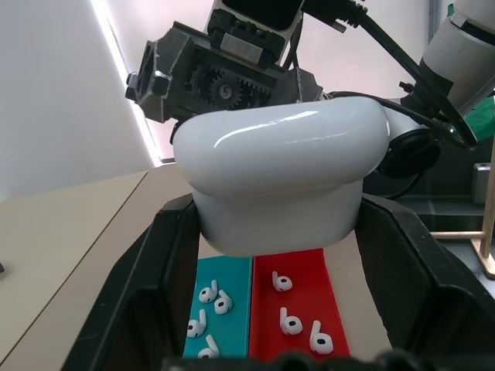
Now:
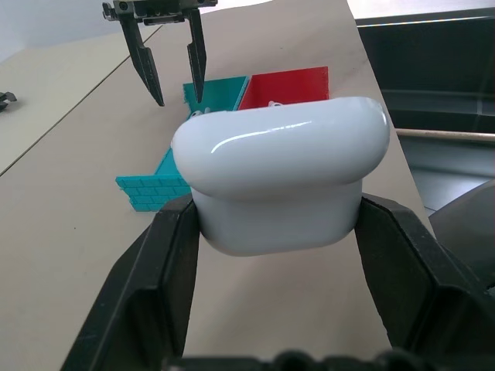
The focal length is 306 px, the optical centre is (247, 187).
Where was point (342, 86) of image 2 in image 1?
[332, 247]
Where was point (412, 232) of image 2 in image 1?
on the gripper
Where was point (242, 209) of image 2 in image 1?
moved
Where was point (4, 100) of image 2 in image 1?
out of view
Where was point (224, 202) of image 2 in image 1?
moved
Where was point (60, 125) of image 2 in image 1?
[57, 300]
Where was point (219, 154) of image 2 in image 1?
moved
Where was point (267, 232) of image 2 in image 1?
moved
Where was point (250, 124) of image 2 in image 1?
moved
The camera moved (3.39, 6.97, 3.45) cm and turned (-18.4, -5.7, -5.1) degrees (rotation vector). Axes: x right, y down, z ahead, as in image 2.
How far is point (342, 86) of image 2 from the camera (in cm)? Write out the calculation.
In image 1: (332, 247)
Lens distortion: small
Corrected for the turn = (332, 247) rotated by (18.4, 5.7, 5.1) degrees = (363, 157)
Shift in y = 157 - 86 = 71 px
Pixels from centre = 157 - 187 = -30 px
Depth = (focal length * move down - pixels from centre * move ahead) / shift = (306 * 6.97 - (-30) * 3.45) / 71 = (2132.82 - (-103.5)) / 71 = 2236.32 / 71 = 31.5 cm
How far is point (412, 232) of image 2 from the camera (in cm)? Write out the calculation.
In image 1: it moves with the camera, so can't triangulate
Estimated depth ~ 7.0 cm
